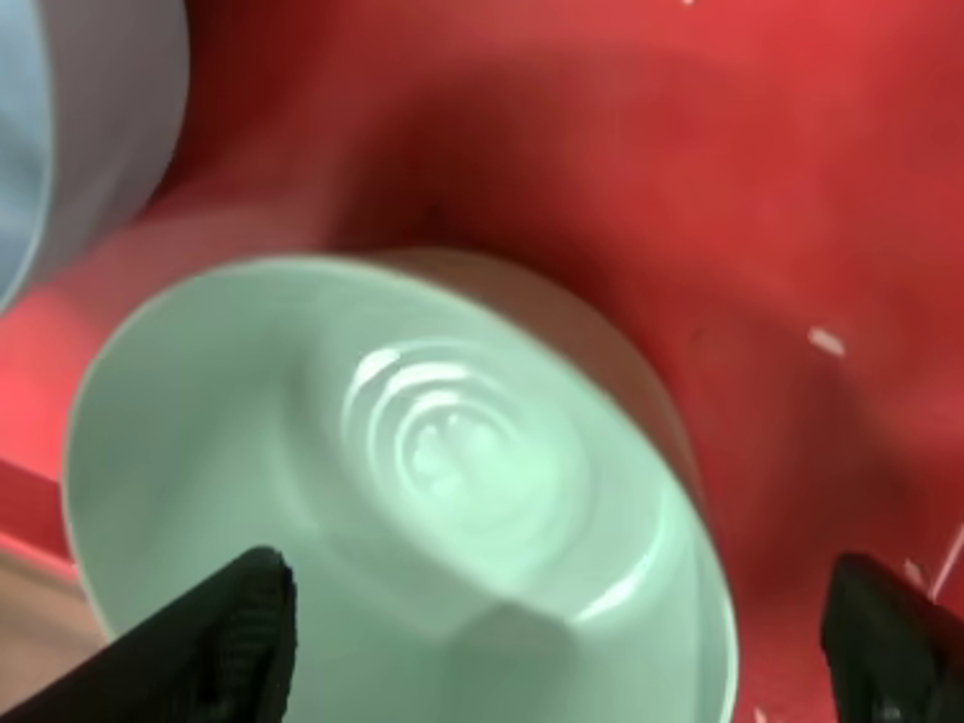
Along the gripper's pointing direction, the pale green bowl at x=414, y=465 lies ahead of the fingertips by 7.3 cm.
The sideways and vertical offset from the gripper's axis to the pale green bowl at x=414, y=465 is 3.1 cm to the left and 3.7 cm down.
